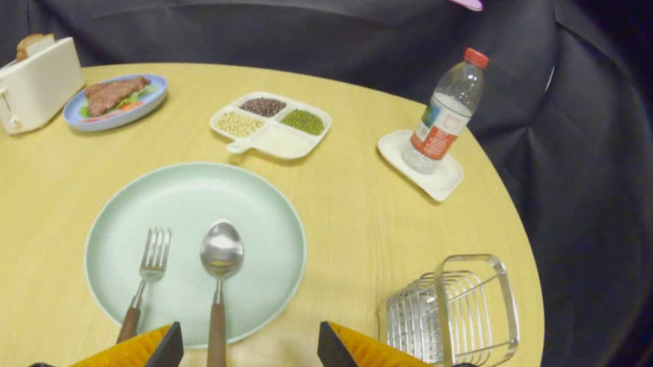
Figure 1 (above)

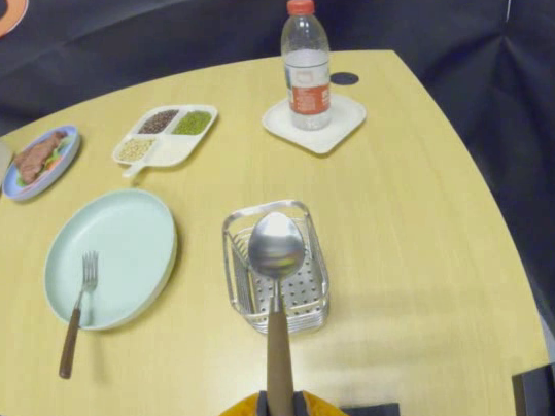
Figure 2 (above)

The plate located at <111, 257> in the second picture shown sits 39.1 centimetres from the camera.
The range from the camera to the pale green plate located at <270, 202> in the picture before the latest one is 27.6 centimetres.
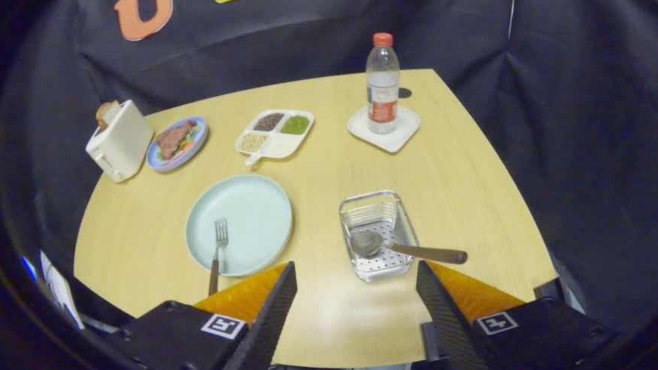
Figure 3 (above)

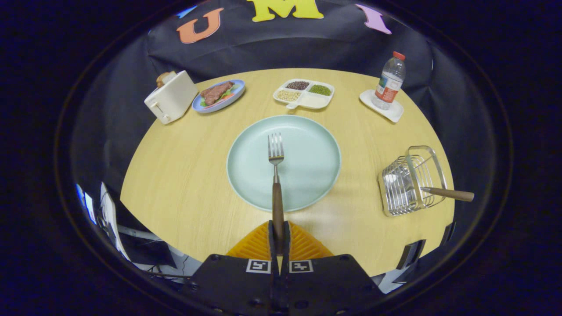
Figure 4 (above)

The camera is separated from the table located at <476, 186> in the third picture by 37.0 centimetres.
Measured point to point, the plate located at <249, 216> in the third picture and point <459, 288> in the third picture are 37.0 centimetres apart.
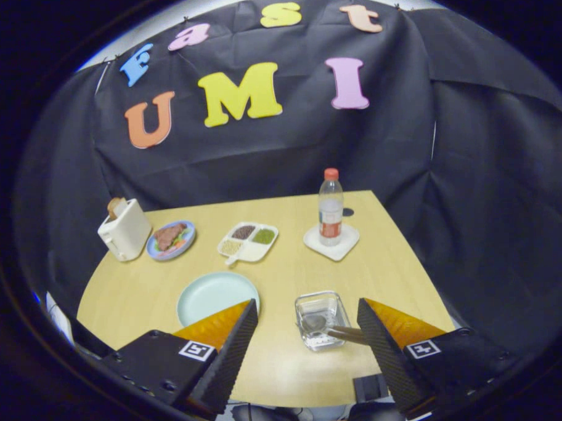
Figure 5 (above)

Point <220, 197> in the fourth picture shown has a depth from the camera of 23.4 centimetres.
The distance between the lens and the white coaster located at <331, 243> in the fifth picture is 50.7 centimetres.
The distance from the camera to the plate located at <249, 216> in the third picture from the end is 40.9 centimetres.
